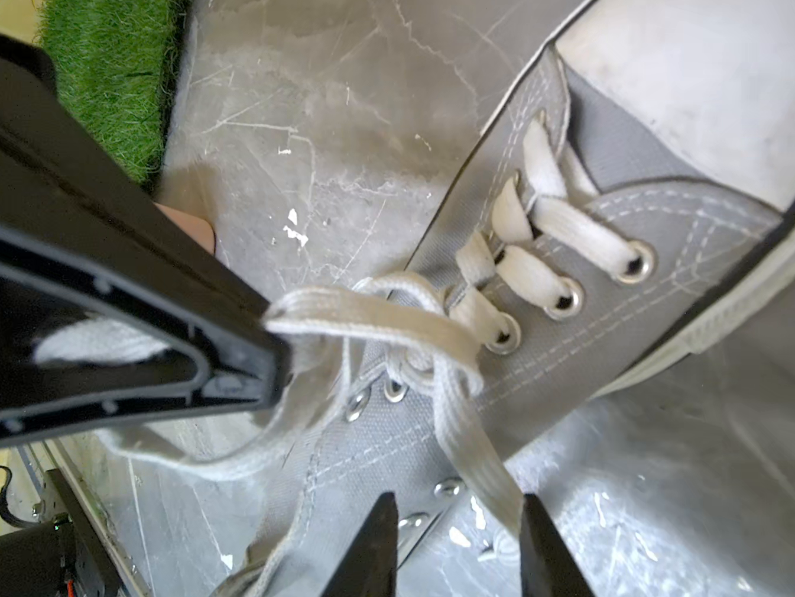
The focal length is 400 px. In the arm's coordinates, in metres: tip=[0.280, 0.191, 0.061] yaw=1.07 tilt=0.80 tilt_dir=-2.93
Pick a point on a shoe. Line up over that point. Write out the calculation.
Shoe: at (692, 135)
Where the gripper would land: (541, 455)
Error right in the picture ≈ 0.053 m
Error up in the picture ≈ 0.079 m
Picture right, in the arm's axes = (cos(yaw), sin(yaw)) = (cos(1.07), sin(1.07)) = (0.480, 0.877)
Picture up, in the arm's axes = (-sin(yaw), cos(yaw)) = (-0.877, 0.480)
Move = error right * picture right + error up * picture up = 0.053 * (0.480, 0.877) + 0.079 * (-0.877, 0.480) = (-0.044, 0.084) m
Goal = tip + move = (0.280, 0.191) + (-0.044, 0.084) = (0.236, 0.275) m
Length of the move = sqrt((-0.044)^2 + 0.084^2) = 0.095 m
Already lined up (within 0.02 m)? 0.095 >= 0.02, so no
